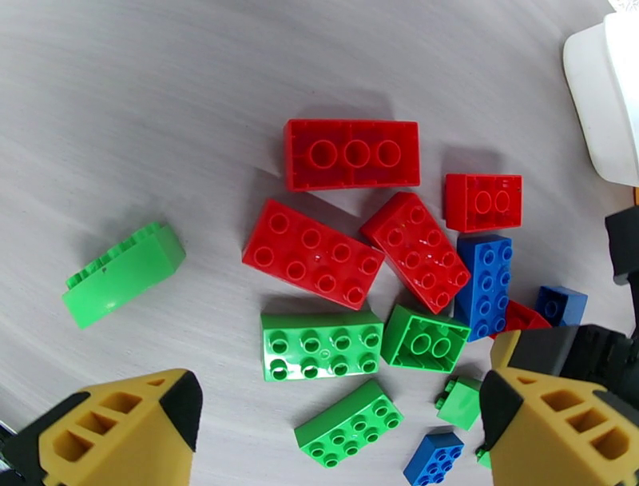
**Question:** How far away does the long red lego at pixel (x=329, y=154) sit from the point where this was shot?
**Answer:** 6 inches

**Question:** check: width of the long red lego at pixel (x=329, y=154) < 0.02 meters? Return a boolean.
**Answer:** False

